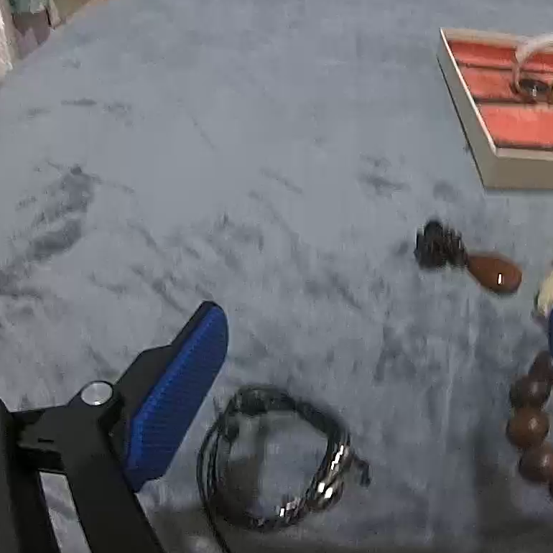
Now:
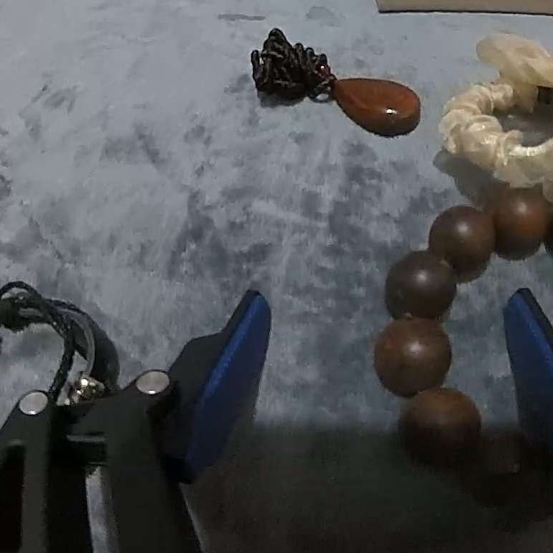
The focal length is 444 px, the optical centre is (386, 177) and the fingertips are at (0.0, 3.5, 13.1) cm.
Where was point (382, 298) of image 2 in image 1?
[508, 397]
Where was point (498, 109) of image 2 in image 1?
out of view
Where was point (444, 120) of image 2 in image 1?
[541, 296]
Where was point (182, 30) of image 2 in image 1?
[336, 187]
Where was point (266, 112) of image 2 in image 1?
[424, 273]
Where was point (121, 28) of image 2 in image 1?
[278, 172]
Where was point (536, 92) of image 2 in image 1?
out of view
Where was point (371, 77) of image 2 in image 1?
[488, 253]
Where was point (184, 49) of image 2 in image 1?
[346, 209]
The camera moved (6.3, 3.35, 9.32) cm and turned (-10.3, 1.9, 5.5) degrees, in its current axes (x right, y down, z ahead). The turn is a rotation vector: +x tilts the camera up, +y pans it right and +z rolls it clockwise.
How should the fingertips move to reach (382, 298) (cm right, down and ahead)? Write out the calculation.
Match in image 1: (508, 397)
Lens distortion: too large to triangulate
Estimated depth ~ 12.1 cm
Right of the camera = (x - centre x) * depth / focal length = (382 - 386) * 12.1 / 444 = -0.1 cm
Down from the camera = (y - centre y) * depth / focal length = (298 - 177) * 12.1 / 444 = 3.3 cm
From the fingertips = (right, down, depth) - fingertips = (-0.1, 3.3, 12.1) - (0.0, 3.5, 13.1) = (-0.1, -0.2, -1.0) cm
Between the fingers? yes
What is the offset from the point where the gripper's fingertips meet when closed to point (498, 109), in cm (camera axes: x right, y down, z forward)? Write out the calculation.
Match in image 1: out of view, so can't triangulate
Estimated depth ~ 16.5 cm
Right of the camera ~ 4.3 cm
Down from the camera ~ -2.6 cm
From the fingertips = (right, down, depth) - fingertips = (4.3, -2.6, 16.5) - (0.0, 3.5, 13.1) = (4.3, -6.1, 3.4) cm
Between the fingers? no
